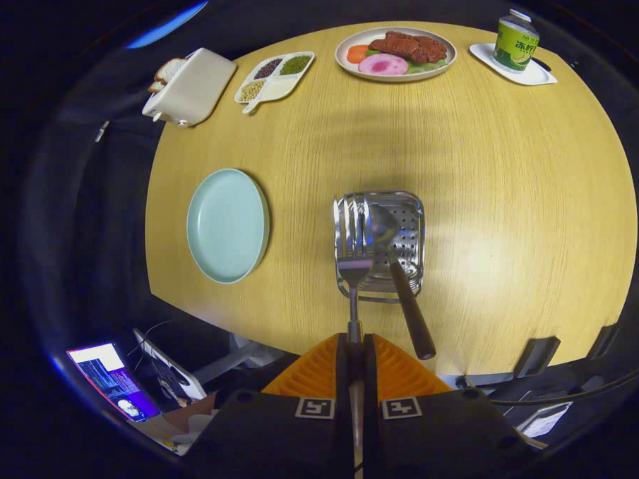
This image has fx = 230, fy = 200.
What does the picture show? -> A gripper holds a fork over a wooden table set with plates, food and a metal tray.
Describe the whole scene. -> A gripper with orange fingers holds a fork above a light wooden table. On the table are a metal tray with a dark-handled utensil, an empty plate, a plate of food, a divided dish, a toaster with bread and a green can-like container. The surroundings are dark, with a lit screen at the lower left.
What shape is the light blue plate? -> The light blue plate is round.
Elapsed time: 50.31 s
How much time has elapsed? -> The elapsed time is 50.31 s.
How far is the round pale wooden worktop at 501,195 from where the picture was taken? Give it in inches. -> Looks like 8.3 in.
